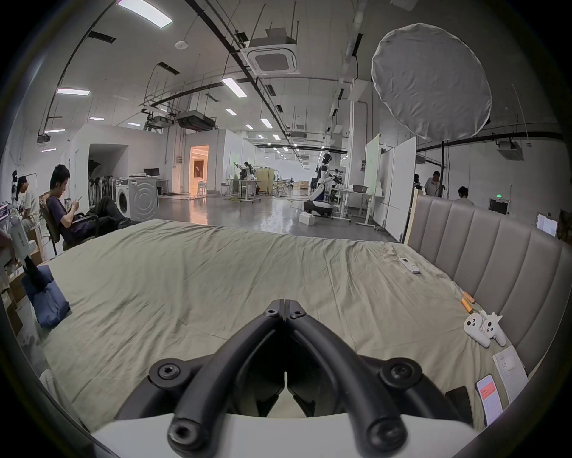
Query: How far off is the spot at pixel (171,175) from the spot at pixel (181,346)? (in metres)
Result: It comes to 7.968 metres.
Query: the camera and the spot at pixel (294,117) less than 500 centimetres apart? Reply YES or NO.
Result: NO
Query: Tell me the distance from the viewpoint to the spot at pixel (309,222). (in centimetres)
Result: Close to 320.7 centimetres.
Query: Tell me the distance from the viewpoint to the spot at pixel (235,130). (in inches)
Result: Looks like 275.8 inches.
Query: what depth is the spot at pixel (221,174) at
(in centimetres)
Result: 667.8 centimetres from the camera.
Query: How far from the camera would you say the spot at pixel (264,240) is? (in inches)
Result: It's 35.2 inches away.
